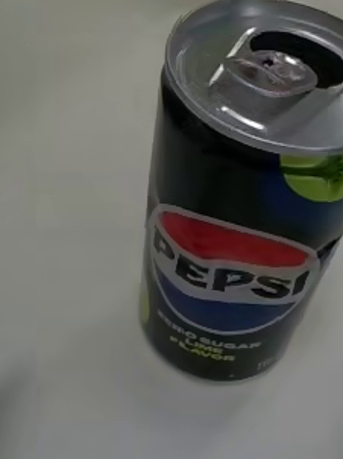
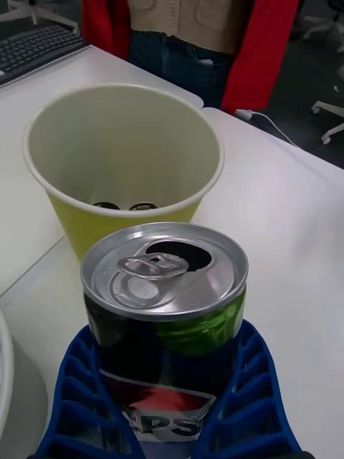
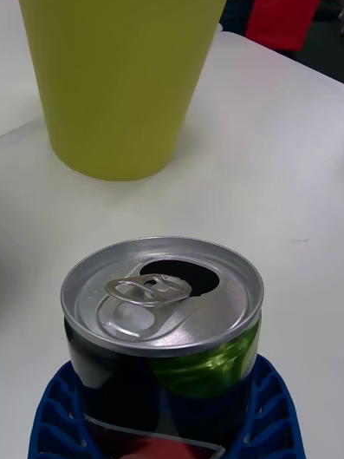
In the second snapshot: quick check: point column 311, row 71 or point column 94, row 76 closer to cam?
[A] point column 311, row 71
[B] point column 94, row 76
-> B
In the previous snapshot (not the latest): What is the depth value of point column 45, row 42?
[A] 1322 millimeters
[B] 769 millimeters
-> B
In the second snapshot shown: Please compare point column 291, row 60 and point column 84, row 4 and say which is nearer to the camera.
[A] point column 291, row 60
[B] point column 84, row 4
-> B
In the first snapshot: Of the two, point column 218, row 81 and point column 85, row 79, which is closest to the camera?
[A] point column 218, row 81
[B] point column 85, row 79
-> A
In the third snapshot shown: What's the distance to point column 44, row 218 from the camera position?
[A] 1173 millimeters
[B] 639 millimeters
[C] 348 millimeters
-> C
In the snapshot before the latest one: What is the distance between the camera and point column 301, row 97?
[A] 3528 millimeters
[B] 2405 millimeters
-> B
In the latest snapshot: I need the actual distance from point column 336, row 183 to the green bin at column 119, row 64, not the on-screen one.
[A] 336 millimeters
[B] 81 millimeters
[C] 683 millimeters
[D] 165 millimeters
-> A
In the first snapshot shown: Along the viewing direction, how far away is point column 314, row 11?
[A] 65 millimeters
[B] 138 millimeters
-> B
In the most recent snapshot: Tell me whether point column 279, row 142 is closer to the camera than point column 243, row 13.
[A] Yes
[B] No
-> A
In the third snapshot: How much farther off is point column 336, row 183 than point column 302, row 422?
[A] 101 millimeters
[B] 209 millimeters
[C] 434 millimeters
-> B
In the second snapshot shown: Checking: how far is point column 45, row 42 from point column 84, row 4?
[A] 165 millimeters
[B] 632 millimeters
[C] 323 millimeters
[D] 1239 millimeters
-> A
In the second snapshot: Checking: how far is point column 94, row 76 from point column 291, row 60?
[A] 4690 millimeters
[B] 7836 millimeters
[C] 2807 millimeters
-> C
